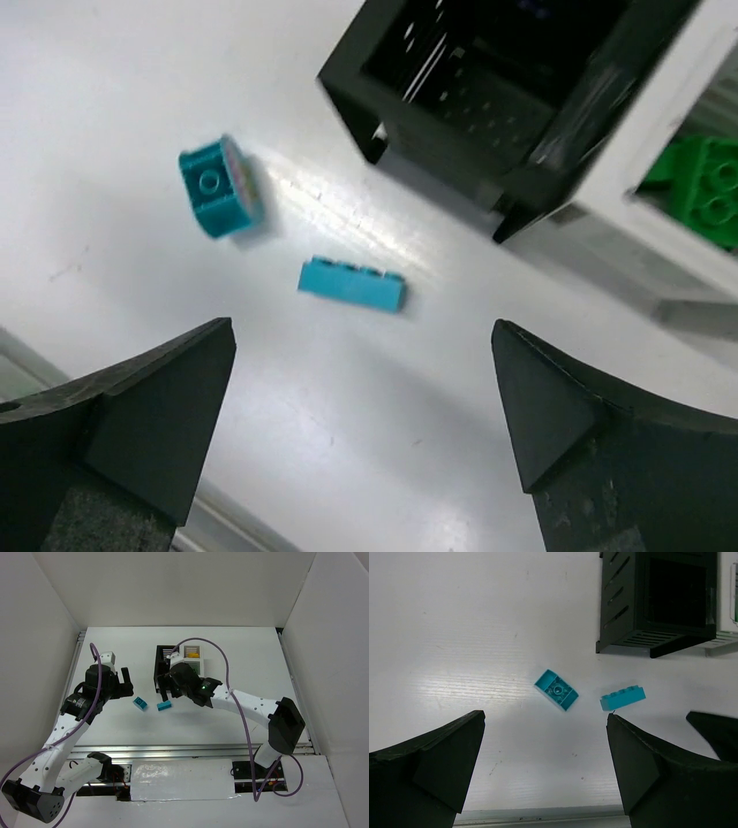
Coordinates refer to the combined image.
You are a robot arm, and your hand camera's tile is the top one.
How far laterally do the gripper fingers have to travel to be aligned with the black box at pixel (507, 98)? Report lengths in meters. Answer: right 0.084
How far must you still advance to be level with the short brick at pixel (219, 187)? Report lengths in meters. Number only. Answer: 0.142
Determine whether the green lego at pixel (703, 185) is within 0.09 m of the end-effector fingertips. Answer: No.
How far left or right should I steer the arm to line up with the long thin brick at pixel (352, 284)? Report lengths in meters. Answer: left 0.011
Left or right of the gripper: the short brick at pixel (219, 187)? Answer: left
